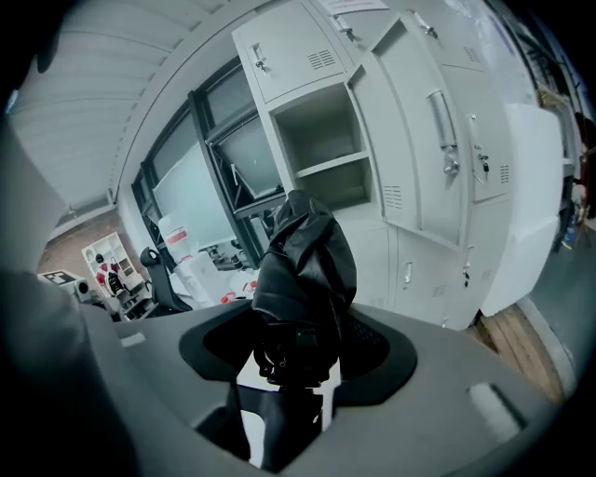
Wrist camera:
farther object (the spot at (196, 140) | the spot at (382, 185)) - the spot at (196, 140)
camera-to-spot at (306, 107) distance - 0.4 m
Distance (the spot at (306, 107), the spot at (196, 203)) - 1.8 m
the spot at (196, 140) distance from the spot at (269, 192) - 1.1 m
